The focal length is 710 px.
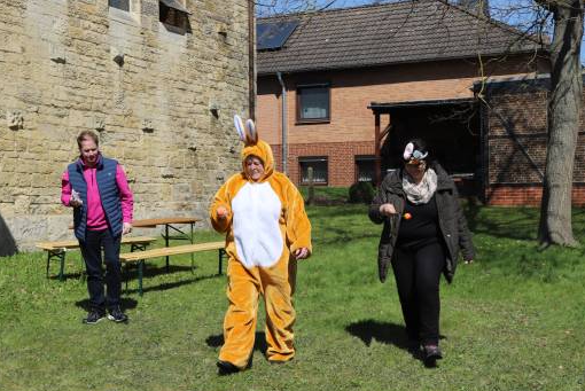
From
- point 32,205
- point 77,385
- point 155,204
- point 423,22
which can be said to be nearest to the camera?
point 77,385

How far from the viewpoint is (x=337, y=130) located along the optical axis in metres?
28.3

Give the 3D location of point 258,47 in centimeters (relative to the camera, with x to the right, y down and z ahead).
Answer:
(-141, -616, 2986)

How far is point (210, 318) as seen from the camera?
7.42 metres

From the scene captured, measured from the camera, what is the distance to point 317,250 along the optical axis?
1194 centimetres

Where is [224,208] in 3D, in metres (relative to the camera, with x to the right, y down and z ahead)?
(-0.54, 0.10, 5.63)

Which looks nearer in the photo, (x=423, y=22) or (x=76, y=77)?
(x=76, y=77)

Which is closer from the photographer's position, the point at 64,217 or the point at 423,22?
the point at 64,217

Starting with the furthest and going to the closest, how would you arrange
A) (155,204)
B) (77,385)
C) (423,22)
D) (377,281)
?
(423,22) > (155,204) > (377,281) > (77,385)

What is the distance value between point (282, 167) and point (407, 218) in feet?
77.0

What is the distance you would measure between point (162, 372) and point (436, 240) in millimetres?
2378

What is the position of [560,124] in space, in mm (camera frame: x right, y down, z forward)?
(4179, -1109, 11188)

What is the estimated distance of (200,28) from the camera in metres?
16.1

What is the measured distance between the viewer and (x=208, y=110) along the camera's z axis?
1635 centimetres

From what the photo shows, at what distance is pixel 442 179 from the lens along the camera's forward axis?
5673 mm

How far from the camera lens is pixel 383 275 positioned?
580cm

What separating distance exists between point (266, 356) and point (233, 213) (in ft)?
3.95

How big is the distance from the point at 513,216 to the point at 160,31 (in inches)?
353

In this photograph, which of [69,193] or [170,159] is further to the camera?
[170,159]

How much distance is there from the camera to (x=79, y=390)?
508cm

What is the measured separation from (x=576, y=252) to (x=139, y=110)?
8691mm

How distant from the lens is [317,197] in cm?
2371

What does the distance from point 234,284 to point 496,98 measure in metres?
16.2
